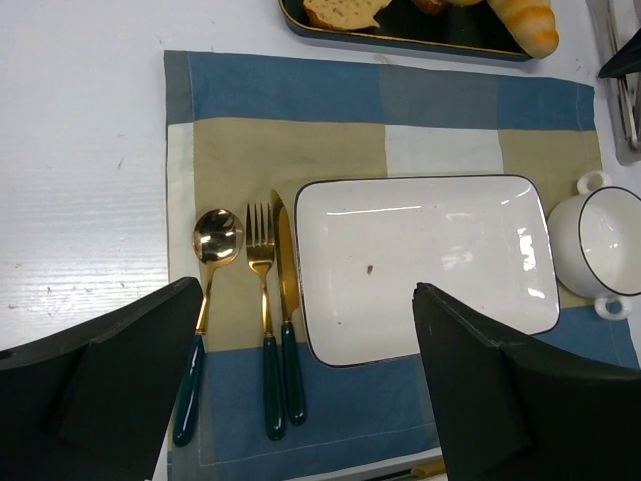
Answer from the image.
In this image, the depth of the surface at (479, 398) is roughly 92 mm.
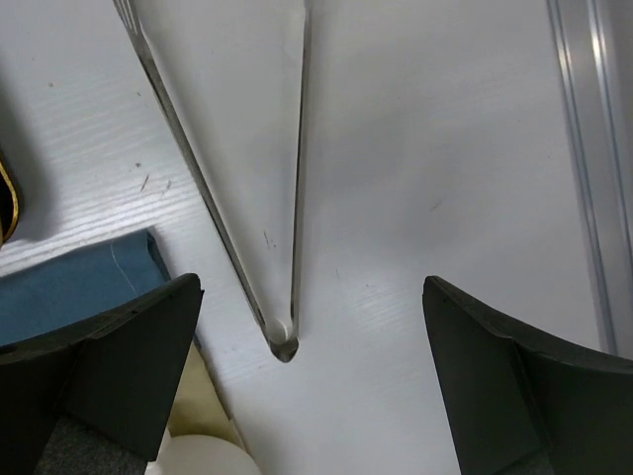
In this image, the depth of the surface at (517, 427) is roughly 76 mm.
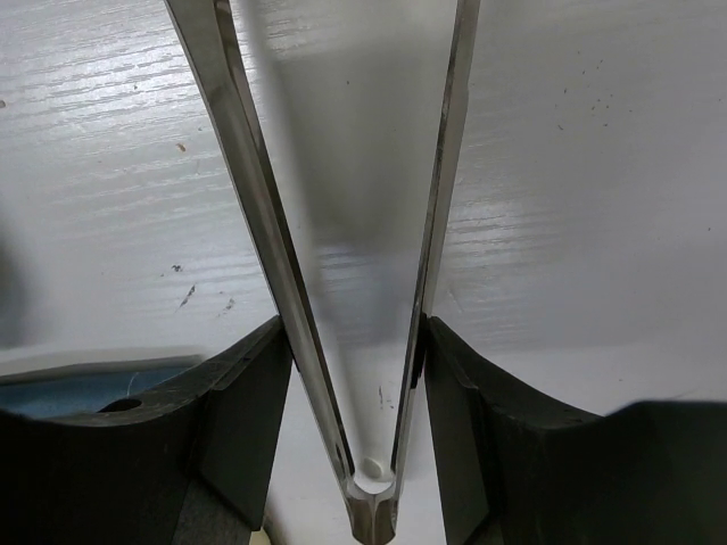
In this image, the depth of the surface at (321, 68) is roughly 115 mm.
